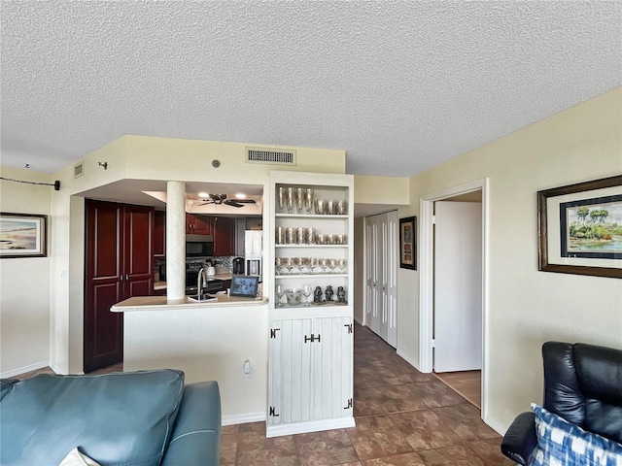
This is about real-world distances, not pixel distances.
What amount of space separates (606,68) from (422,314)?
8.90ft

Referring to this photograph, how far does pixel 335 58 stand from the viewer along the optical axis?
1.36 m

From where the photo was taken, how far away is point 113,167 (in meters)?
2.47

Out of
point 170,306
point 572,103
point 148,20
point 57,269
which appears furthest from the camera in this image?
point 57,269

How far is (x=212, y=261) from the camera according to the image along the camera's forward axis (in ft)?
17.4

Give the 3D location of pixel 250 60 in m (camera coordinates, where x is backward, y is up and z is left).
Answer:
(-1.37, 0.84, 0.29)

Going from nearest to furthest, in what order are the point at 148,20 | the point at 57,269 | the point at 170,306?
the point at 148,20 < the point at 170,306 < the point at 57,269

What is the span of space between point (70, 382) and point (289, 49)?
1736 mm

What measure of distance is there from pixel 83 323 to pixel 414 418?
374cm

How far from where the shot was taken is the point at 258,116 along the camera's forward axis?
1.99 metres

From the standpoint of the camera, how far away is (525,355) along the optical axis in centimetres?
215

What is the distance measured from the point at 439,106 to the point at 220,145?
69.5 inches

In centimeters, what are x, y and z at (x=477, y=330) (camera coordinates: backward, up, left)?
(-354, -122, -209)

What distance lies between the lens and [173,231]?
2490 millimetres

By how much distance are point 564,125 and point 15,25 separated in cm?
298

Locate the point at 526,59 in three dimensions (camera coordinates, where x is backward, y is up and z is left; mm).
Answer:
(-1357, 832, -1032)

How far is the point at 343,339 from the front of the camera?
2486 mm

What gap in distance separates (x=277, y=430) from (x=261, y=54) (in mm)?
2656

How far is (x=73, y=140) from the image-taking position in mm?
2430

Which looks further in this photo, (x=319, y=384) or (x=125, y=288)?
(x=125, y=288)

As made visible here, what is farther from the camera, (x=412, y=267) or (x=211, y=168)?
(x=412, y=267)

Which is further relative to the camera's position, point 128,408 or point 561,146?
point 561,146

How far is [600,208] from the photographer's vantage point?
166 cm
